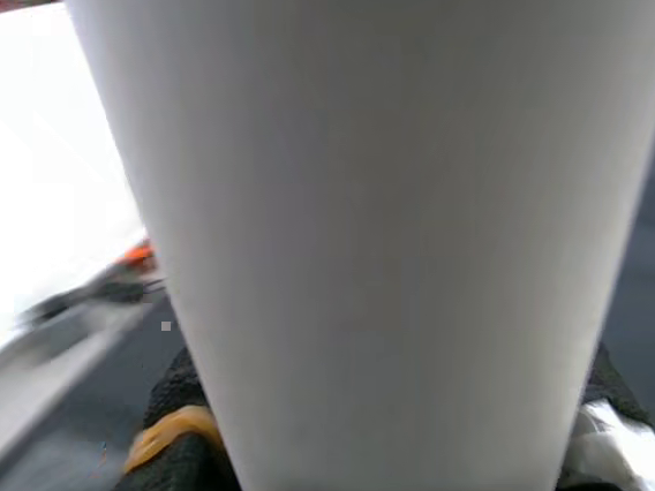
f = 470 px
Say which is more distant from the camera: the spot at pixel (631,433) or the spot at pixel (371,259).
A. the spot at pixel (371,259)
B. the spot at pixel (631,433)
B
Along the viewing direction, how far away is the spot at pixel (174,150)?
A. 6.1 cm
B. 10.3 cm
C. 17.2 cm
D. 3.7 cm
D
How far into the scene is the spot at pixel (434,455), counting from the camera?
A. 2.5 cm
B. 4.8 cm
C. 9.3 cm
B
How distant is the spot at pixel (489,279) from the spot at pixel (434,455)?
2.1 cm
